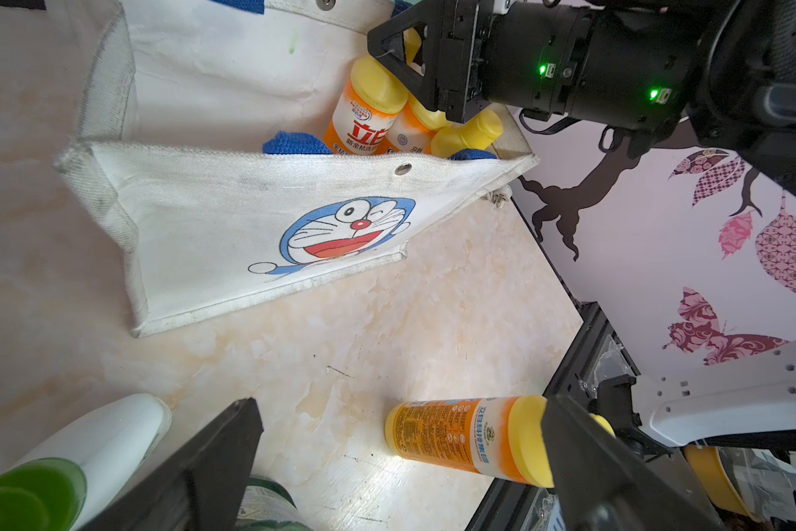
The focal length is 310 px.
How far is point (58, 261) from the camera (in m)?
0.264
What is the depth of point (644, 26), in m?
0.163
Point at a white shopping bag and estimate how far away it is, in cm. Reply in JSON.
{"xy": [245, 226], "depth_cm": 19.3}
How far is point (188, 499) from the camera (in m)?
0.071
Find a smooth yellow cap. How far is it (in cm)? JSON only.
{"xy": [378, 87], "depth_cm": 26.1}
